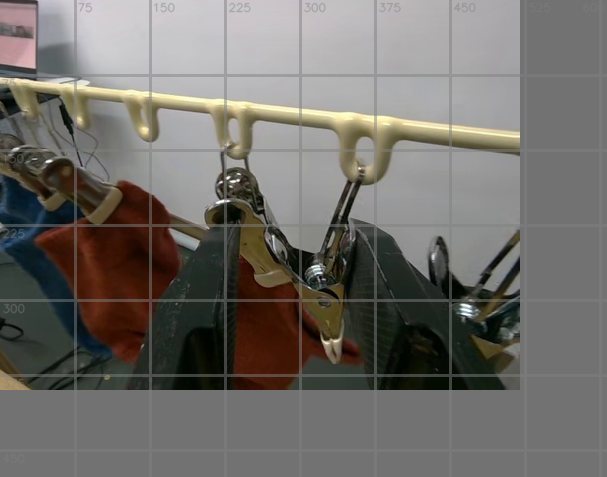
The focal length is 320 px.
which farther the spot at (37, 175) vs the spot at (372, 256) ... the spot at (37, 175)
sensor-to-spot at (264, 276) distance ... 11.5 cm
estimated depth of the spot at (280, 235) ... 10.8 cm
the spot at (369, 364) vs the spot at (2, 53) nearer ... the spot at (369, 364)
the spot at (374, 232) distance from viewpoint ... 8.5 cm
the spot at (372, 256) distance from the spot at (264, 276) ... 4.9 cm
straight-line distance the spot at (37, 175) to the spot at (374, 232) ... 15.7 cm
